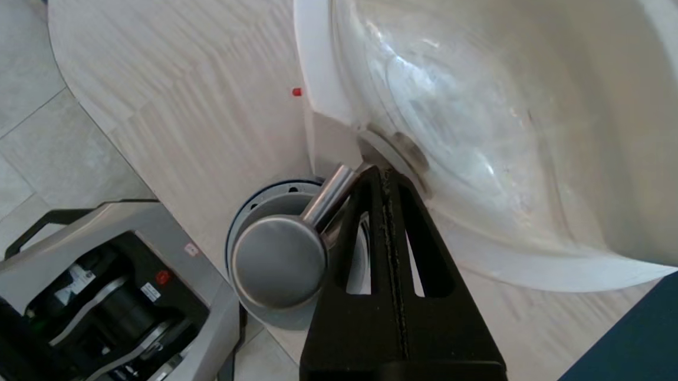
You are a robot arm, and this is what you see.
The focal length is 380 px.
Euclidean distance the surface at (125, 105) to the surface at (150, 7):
0.101 m.
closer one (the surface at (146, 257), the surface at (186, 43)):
The surface at (186, 43).
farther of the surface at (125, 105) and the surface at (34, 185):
The surface at (34, 185).
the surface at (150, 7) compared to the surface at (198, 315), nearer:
The surface at (150, 7).
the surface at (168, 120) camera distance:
0.368 m.
